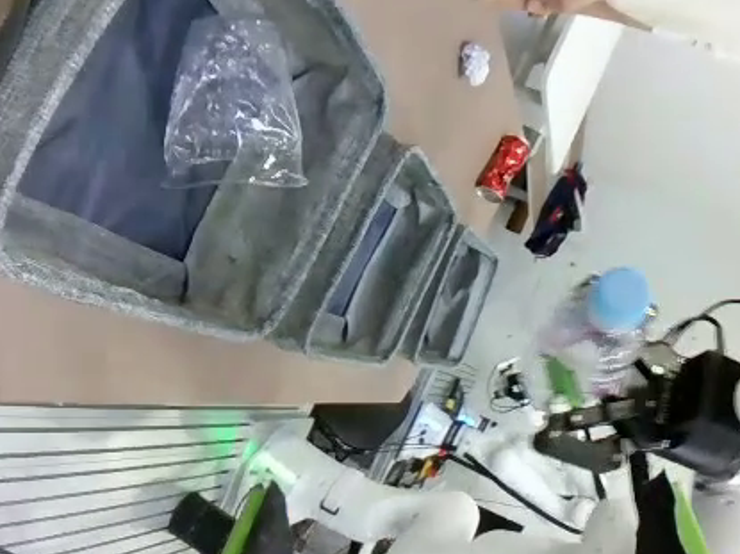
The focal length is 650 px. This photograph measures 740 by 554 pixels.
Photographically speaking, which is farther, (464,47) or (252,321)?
(464,47)

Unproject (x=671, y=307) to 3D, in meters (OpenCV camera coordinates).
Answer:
(1.847, 0.166, 3.680)

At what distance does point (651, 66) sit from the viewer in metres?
2.573

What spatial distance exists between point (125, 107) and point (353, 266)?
1.451ft

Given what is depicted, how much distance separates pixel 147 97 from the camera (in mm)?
383

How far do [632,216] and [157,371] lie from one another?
3.840 metres

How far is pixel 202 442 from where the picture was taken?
92.8 cm

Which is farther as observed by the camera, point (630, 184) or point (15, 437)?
point (630, 184)

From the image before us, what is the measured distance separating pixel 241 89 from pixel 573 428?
0.315 m

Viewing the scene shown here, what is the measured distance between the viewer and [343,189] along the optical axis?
0.498 meters

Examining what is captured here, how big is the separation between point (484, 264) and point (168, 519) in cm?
68.6

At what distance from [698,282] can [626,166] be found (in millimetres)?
852

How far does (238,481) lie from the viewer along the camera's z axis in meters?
1.050

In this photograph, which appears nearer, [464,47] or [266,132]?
[266,132]

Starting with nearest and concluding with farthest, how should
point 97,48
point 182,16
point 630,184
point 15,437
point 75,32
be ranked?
point 75,32 < point 97,48 < point 182,16 < point 15,437 < point 630,184

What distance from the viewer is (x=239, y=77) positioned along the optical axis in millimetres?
428

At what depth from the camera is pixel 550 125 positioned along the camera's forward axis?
1.521m

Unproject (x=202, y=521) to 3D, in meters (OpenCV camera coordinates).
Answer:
(-0.264, 0.369, 0.925)

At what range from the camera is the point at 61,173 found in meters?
0.349

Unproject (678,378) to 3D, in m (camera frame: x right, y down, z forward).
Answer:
(0.209, 0.067, 0.402)

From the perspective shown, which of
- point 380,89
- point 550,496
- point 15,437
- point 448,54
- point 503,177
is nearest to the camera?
point 380,89

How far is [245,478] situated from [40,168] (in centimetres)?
83.0

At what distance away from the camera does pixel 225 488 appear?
1.041 m
